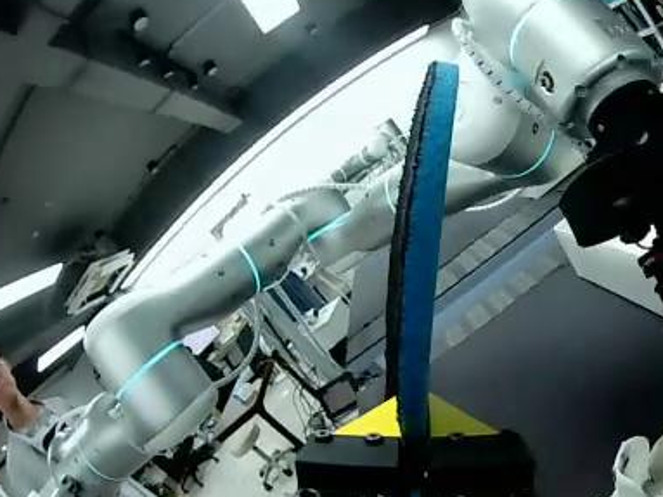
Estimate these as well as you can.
Going by depth from the camera, is pixel (511, 267) the nearer one relative to pixel (625, 18)?
Yes

In this picture, how far from the camera is pixel (123, 189) (m)?
4.55 m

Let me know the depth of pixel (367, 390). Give it in m.
1.02 m

What's the distance to pixel (231, 186) from the camera position (m)?
4.96 m

How far is pixel (606, 141) from where the picture was taken (m)?
0.17 m

Next, the distance between pixel (625, 18) and pixel (123, 189). Give it in m.
6.16 m

What's the distance from my viewpoint to pixel (270, 61) (m)?
4.47 m

